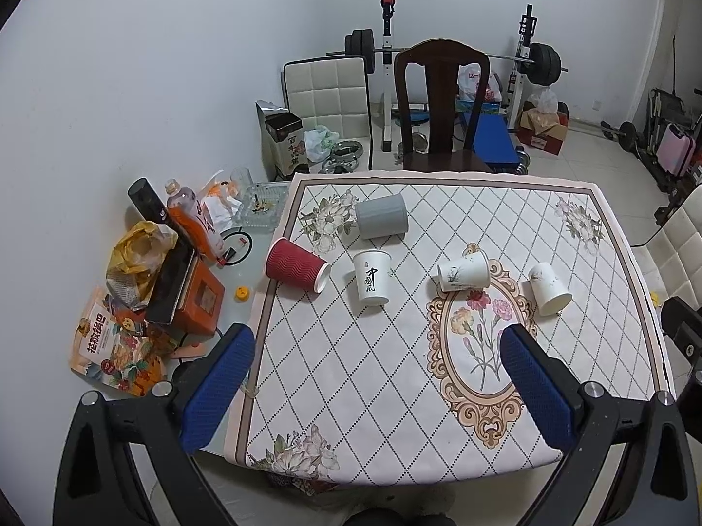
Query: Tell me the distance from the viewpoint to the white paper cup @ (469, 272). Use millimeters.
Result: 523 millimeters
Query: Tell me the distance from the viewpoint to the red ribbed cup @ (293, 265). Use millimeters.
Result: 541 millimeters
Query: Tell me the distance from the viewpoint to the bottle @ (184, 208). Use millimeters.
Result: 513 millimeters
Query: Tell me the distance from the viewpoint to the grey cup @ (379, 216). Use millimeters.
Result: 602 millimeters
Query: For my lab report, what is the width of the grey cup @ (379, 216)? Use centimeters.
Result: 10.3 centimeters
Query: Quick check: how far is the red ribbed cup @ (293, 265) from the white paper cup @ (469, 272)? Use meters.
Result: 0.323 meters
